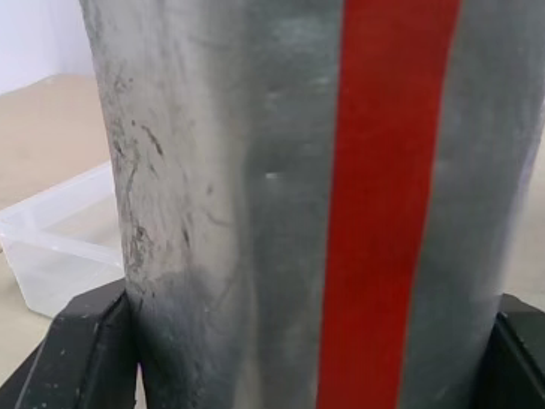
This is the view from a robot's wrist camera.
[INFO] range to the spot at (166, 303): 7.1 cm.
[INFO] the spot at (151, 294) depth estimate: 7.4 cm.
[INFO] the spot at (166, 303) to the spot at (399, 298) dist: 2.8 cm.
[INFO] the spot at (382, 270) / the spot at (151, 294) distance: 3.0 cm.
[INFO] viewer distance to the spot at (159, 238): 6.9 cm.
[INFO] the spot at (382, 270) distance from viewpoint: 6.3 cm.
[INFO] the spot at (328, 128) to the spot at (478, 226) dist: 2.0 cm.
